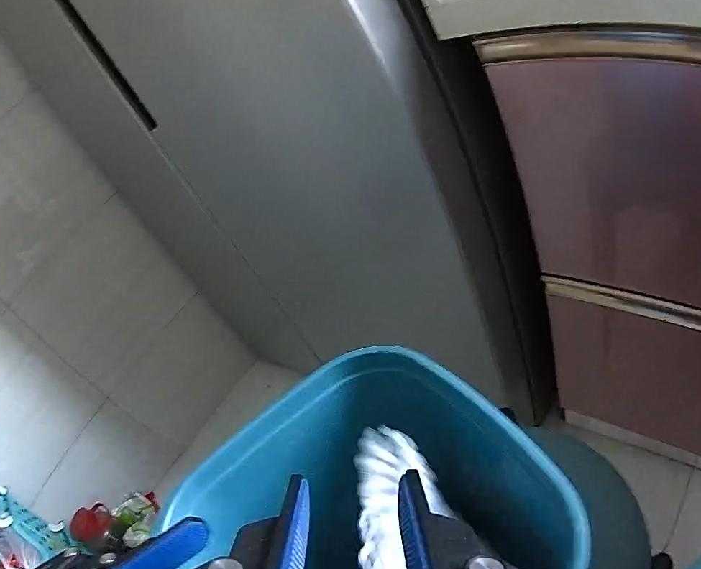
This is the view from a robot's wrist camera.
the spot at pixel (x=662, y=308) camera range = 45 cm.
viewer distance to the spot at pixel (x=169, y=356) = 118 cm.
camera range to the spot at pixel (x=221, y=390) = 130 cm.
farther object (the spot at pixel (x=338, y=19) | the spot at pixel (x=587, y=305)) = The spot at pixel (x=587, y=305).
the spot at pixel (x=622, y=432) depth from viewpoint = 64 cm.
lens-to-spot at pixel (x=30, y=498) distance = 85 cm.
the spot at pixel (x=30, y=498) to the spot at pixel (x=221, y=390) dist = 68 cm.
